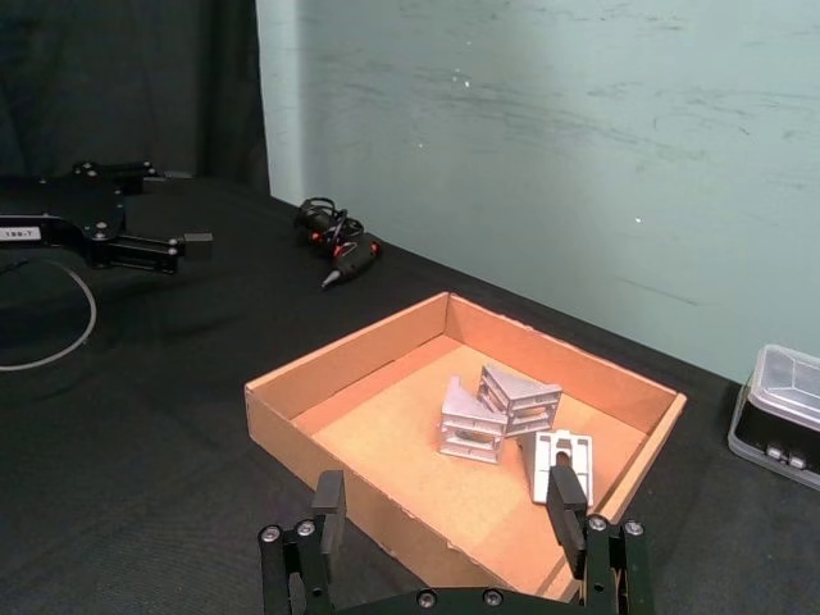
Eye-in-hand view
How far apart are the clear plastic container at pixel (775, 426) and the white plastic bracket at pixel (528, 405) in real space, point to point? 16.0cm
